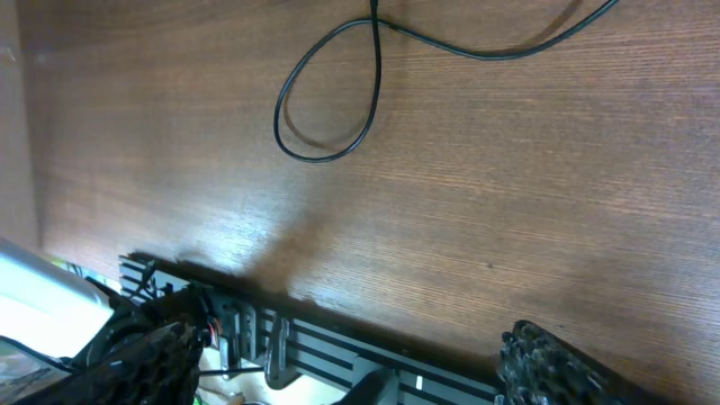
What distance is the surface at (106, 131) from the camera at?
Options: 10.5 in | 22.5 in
22.5 in
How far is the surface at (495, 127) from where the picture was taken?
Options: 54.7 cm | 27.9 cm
27.9 cm
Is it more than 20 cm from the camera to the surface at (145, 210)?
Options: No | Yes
Yes
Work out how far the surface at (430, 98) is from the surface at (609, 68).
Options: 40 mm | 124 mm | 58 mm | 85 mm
124 mm
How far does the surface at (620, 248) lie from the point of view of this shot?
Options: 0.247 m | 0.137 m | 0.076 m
0.247 m
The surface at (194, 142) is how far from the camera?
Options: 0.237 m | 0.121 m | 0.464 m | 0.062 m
0.464 m
